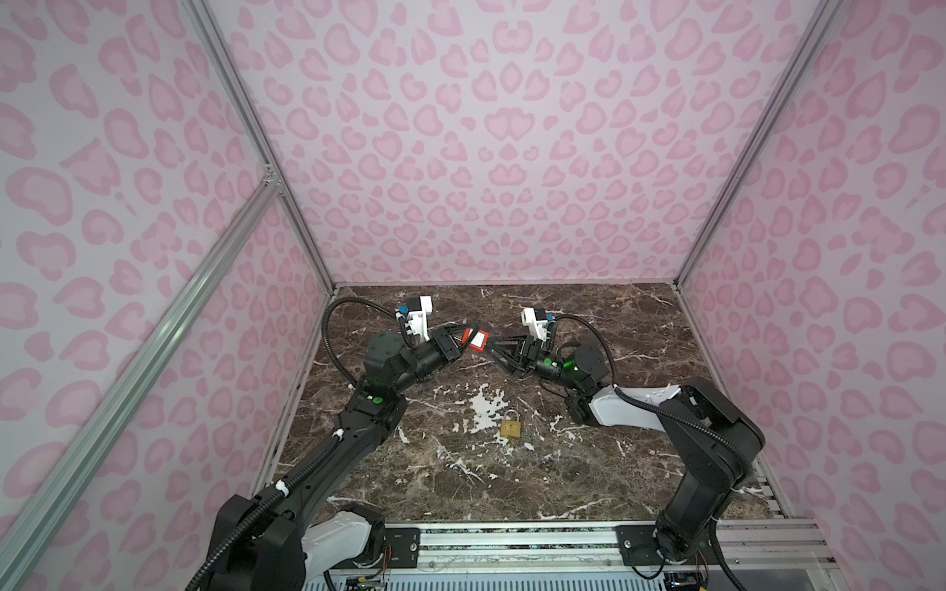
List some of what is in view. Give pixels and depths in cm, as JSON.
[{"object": "brass padlock", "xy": [513, 429], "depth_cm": 89.6}]
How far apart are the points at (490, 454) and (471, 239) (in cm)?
62.7
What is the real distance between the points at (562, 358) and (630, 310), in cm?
52.9
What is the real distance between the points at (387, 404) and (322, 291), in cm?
80.1
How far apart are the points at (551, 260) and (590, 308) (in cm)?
20.1
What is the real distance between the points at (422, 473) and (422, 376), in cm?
31.9
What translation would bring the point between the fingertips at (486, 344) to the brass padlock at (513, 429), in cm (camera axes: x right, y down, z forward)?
6.7, 22.0, 14.9
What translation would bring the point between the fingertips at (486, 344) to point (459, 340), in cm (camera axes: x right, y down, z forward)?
-5.0, -1.0, -3.5
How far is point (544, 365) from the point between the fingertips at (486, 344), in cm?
12.3
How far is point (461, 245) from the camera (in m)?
1.15
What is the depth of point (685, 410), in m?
0.50
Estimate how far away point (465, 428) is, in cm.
91.5
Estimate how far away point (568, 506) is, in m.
0.80
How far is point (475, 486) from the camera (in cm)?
82.9
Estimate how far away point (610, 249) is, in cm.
117.5
